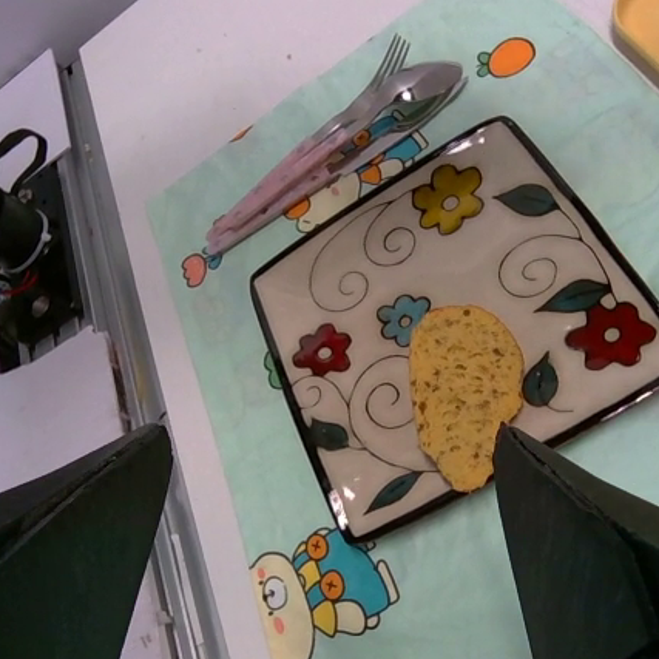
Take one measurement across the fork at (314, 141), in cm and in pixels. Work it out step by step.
Real size ~ 20.3 cm
Edges: (229, 230), (408, 44)
Apparent size = sqrt((408 - 229)**2 + (230 - 44)**2) = 258 px
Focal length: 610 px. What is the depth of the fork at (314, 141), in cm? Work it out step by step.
Distance = focal length * real size / apparent size = 610 * 20.3 / 258 = 48.0 cm
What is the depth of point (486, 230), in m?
0.38
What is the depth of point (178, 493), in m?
0.42
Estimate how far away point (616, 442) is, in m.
0.31
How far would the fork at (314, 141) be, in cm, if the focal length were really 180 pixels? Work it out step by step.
Distance = focal length * real size / apparent size = 180 * 20.3 / 258 = 14.2 cm
